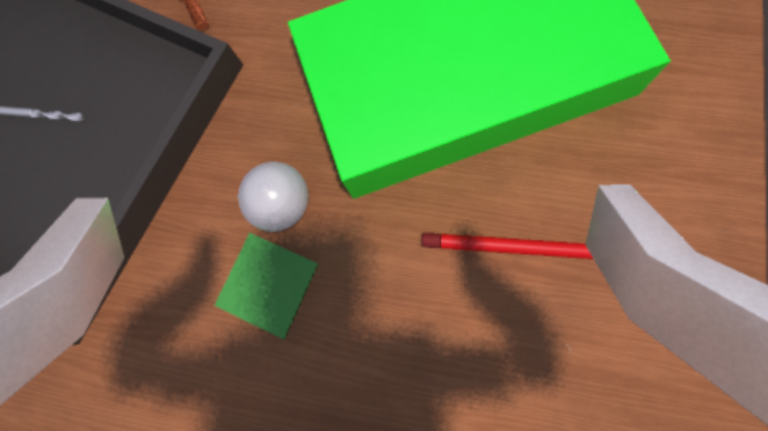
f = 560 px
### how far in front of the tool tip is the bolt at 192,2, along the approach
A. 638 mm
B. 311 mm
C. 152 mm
B

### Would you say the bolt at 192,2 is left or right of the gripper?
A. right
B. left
B

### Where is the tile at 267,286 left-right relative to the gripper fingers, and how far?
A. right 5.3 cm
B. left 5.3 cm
B

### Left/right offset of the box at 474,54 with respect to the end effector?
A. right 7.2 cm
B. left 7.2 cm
A

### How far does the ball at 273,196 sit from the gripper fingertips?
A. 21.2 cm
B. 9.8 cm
A

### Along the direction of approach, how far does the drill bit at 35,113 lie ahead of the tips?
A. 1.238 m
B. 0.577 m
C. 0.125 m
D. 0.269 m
D

